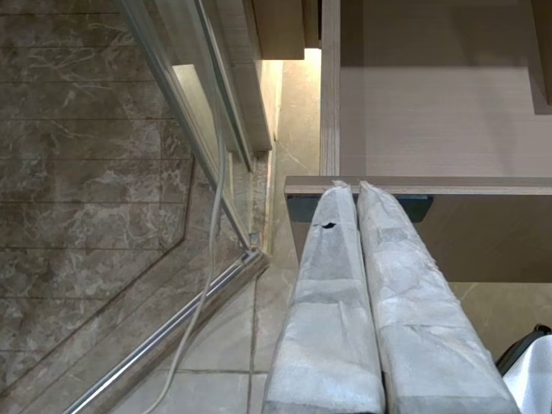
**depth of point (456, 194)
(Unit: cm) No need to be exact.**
About 33 centimetres.

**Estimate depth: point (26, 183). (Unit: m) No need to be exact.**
About 0.86 metres.

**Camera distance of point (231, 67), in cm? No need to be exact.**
About 62 centimetres.

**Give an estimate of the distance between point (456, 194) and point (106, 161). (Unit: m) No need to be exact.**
About 0.68 metres.

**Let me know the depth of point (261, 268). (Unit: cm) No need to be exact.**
About 78 centimetres.

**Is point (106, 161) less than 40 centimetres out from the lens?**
No.

